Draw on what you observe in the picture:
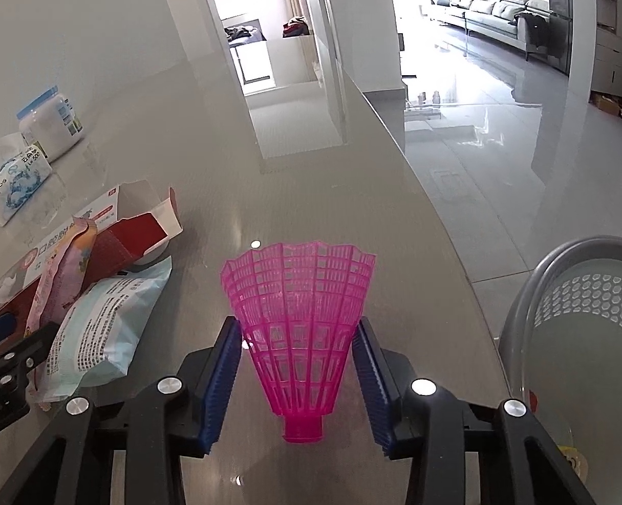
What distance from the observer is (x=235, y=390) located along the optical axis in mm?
140

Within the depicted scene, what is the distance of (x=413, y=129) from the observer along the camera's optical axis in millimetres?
1794

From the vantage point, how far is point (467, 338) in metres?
0.136

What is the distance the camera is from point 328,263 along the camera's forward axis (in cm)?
11.1

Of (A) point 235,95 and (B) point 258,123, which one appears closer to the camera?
(B) point 258,123

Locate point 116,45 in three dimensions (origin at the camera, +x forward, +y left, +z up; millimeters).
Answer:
(1287, 1133, 1238)

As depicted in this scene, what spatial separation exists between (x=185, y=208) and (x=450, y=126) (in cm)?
199.2

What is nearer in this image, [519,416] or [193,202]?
[519,416]

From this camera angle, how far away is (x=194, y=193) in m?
0.268

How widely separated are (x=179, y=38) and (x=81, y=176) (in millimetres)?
1981

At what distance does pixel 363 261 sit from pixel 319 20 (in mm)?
2690

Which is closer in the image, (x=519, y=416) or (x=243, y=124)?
(x=519, y=416)

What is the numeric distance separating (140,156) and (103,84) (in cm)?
159.6

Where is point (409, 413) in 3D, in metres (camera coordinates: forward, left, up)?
(0.069, -0.025, -0.040)

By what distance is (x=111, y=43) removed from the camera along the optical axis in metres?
1.255

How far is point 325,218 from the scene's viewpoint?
211 millimetres

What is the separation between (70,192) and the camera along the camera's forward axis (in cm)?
35.9
